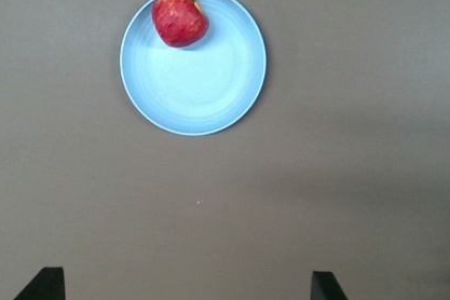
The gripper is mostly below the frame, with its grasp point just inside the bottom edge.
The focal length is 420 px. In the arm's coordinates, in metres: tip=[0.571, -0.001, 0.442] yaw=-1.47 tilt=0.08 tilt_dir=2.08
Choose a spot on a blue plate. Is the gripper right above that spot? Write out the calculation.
Blue plate: at (193, 90)
Spot straight below the gripper: (231, 143)
Gap right in the image ≈ -0.052 m
Gap up in the image ≈ 0.077 m
Image right, in the arm's axes = (cos(yaw), sin(yaw)) = (cos(-1.47), sin(-1.47)) = (0.101, -0.995)
Image up, in the arm's axes = (-sin(yaw), cos(yaw)) = (0.995, 0.101)
Move = gap right × image right + gap up × image up = -0.052 × (0.101, -0.995) + 0.077 × (0.995, 0.101) = (0.071, 0.060) m
Goal = tip + move = (0.571, -0.001) + (0.071, 0.060) = (0.642, 0.059) m
Length of the move = √(0.071² + 0.060²) = 0.093 m
Lined up (within 0.02 m)? 0.093 ≥ 0.02, so no
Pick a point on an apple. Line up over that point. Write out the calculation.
Apple: at (181, 22)
Spot straight below the gripper: (231, 143)
Gap right in the image ≈ -0.055 m
Gap up in the image ≈ 0.159 m
Image right, in the arm's axes = (cos(yaw), sin(yaw)) = (cos(-1.47), sin(-1.47)) = (0.101, -0.995)
Image up, in the arm's axes = (-sin(yaw), cos(yaw)) = (0.995, 0.101)
Move = gap right × image right + gap up × image up = -0.055 × (0.101, -0.995) + 0.159 × (0.995, 0.101) = (0.153, 0.071) m
Goal = tip + move = (0.571, -0.001) + (0.153, 0.071) = (0.724, 0.070) m
Length of the move = √(0.153² + 0.071²) = 0.169 m
Lined up to begin with (within 0.02 m)? 0.169 ≥ 0.02, so no
